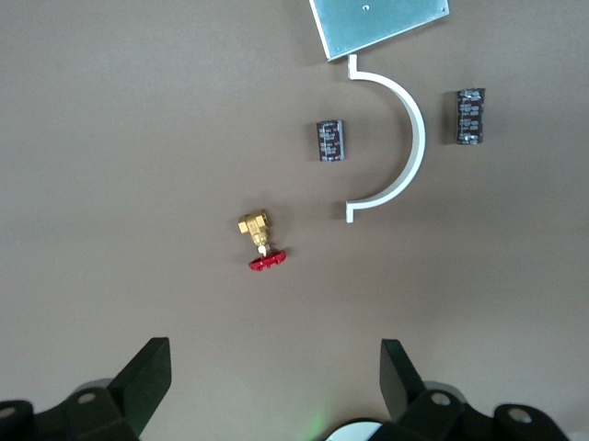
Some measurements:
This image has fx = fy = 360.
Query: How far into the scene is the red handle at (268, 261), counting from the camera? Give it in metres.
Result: 0.465 m
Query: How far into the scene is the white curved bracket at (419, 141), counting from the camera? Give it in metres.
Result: 0.420 m
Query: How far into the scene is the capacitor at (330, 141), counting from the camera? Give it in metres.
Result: 0.418 m
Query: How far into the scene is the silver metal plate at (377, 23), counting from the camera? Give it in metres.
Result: 0.363 m
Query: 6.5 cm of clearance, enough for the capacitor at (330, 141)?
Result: Yes
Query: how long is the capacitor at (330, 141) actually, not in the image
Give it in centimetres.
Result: 4.7 cm
